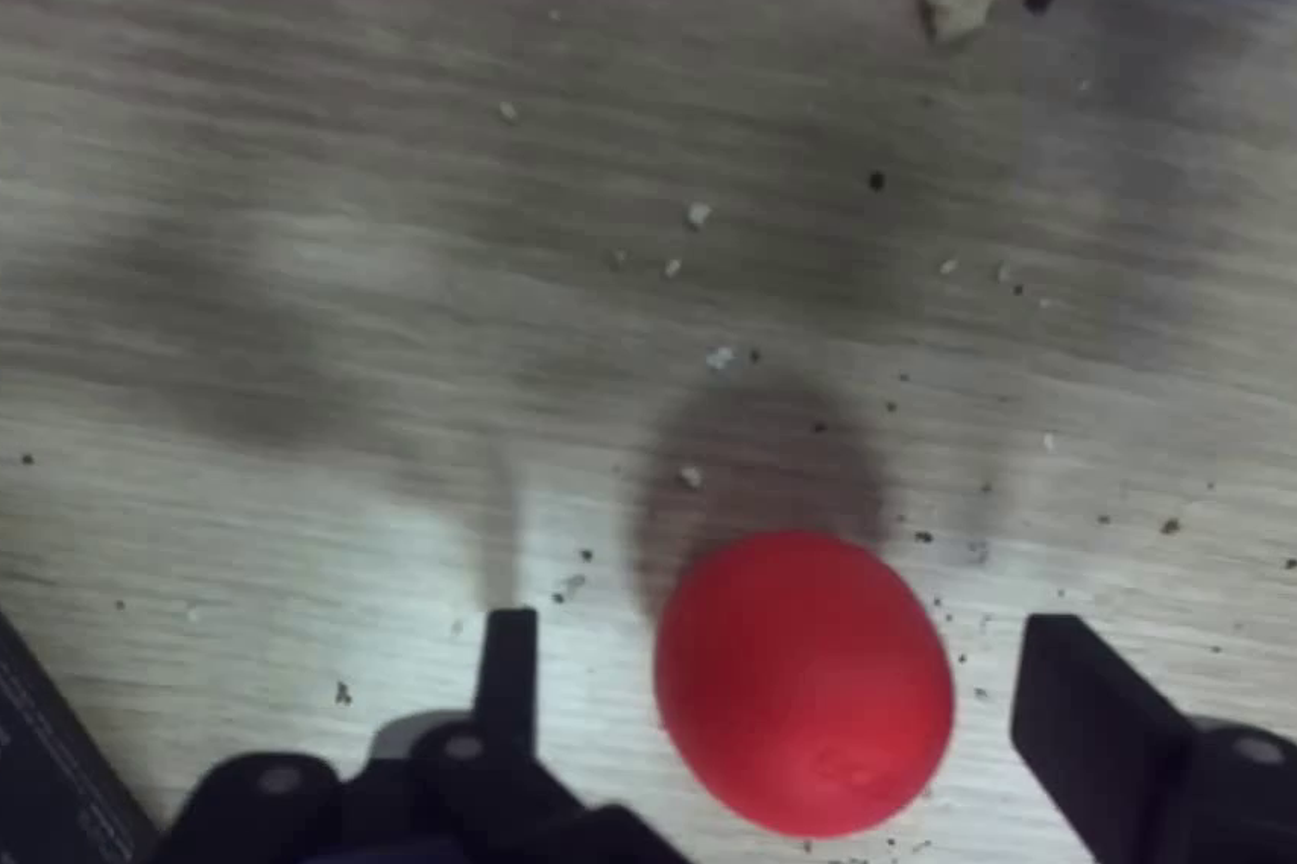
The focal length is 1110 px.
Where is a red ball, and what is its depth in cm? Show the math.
Position in the image: (804, 688)
Endpoints: (713, 554), (894, 813)
Span in the image = √((894 − 713)² + (813 − 554)²) = 316 px
Physical span ≈ 4.4 cm
Distance from the camera = focal length × physical span / span in the image = 1110 × 4.4 / 316 = 15.5 cm
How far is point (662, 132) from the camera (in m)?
0.154
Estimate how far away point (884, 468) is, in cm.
18.0
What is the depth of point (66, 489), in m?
0.165
